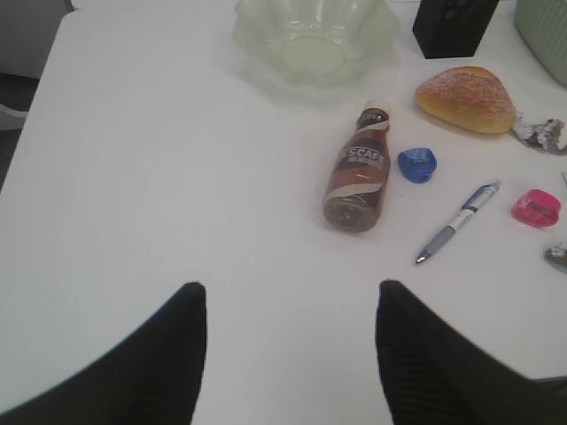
Question: From the camera's view, to reach the blue-grey pen @ column 487, row 190, which way must the bottle @ column 353, row 201 travel horizontally?
Answer: right

Question: As seen from the wrist camera, should the blue pencil sharpener @ column 418, row 163 be pushed left or right so that it lines up with the gripper?
Answer: left

Question: If the gripper travels 200 mm the way it's pointing, do its fingertips stop short of the point level with the bottle @ column 353, row 201? Reply YES or NO.
Answer: YES

